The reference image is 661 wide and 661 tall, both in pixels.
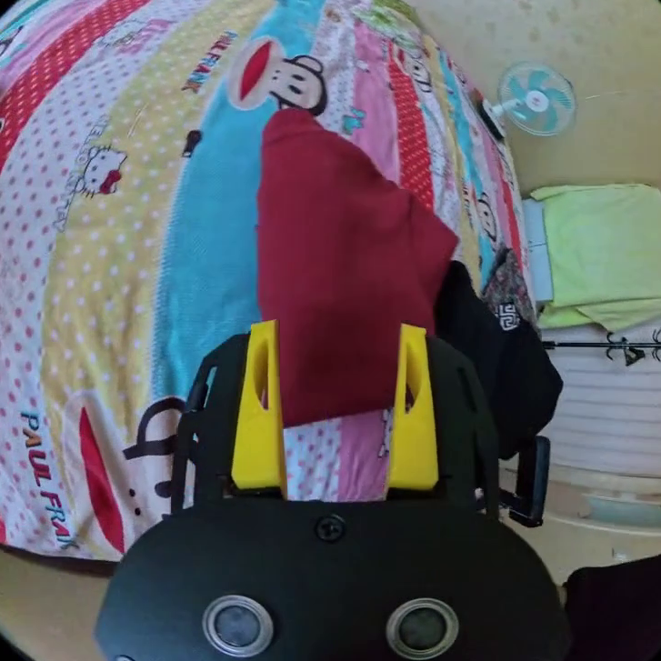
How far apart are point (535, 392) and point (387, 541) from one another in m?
0.714

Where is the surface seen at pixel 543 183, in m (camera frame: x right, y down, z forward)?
(1.558, -1.094, 1.288)

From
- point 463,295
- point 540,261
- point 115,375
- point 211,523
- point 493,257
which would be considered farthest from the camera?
point 540,261

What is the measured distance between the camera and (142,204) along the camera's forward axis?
0.601 ft

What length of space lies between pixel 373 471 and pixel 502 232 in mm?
797

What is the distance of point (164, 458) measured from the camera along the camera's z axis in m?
0.181

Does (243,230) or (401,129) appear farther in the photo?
(401,129)

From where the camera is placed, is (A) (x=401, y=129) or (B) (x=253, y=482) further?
(A) (x=401, y=129)

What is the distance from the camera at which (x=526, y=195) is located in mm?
1475

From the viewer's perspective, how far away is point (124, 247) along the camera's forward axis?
17.5cm

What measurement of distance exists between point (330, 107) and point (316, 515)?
474 mm

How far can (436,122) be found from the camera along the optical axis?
1.618ft

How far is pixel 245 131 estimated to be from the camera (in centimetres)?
24.2

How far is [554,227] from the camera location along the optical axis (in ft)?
4.210

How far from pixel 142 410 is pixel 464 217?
66.9 cm

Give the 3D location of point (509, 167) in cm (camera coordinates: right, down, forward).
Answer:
(81.2, -74.9, 85.0)

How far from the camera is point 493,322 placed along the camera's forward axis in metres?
0.505

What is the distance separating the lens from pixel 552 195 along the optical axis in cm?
127.2

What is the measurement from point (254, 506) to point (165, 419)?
191mm

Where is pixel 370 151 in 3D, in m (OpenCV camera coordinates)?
(0.063, -0.294, 0.357)

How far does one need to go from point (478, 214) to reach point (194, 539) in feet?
2.558

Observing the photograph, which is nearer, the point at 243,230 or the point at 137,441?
the point at 137,441

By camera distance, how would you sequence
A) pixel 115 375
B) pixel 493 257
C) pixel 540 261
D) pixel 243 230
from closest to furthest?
pixel 115 375, pixel 243 230, pixel 493 257, pixel 540 261
